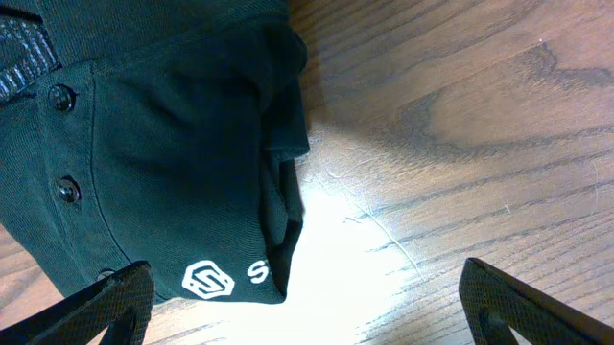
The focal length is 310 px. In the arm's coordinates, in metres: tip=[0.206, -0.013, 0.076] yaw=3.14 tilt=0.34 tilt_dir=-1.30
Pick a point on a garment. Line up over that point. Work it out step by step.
Garment: at (148, 175)
Where the gripper would land: (319, 214)
Error right in the picture ≈ -0.068 m
Error up in the picture ≈ 0.029 m
Picture right, in the arm's axes = (cos(yaw), sin(yaw)) = (cos(3.14), sin(3.14)) = (-1.000, 0.002)
Picture up, in the arm's axes = (-sin(yaw), cos(yaw)) = (-0.002, -1.000)
Move = error right * picture right + error up * picture up = -0.068 * (-1.000, 0.002) + 0.029 * (-0.002, -1.000) = (0.068, -0.029) m
Target = tip + move = (0.206, -0.013) + (0.068, -0.029) = (0.274, -0.042) m
Length of the move = sqrt(0.068^2 + (-0.029)^2) = 0.074 m
Lined up already (within 0.02 m)? 0.074 >= 0.02, so no
